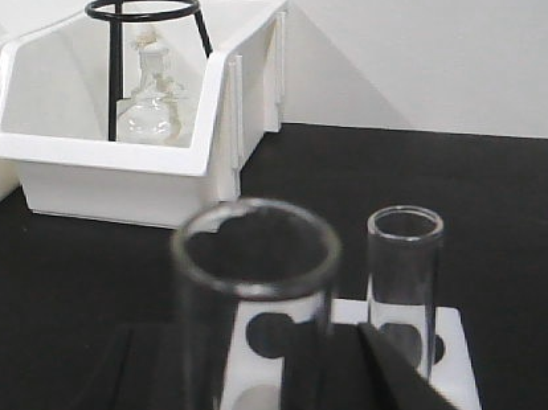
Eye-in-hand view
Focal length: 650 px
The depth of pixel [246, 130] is 50.4 cm.
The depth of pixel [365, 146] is 55.7 cm.
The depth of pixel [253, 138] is 53.8 cm.
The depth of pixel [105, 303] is 36.1 cm.
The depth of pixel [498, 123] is 56.9 cm.
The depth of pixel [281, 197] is 47.9 cm.
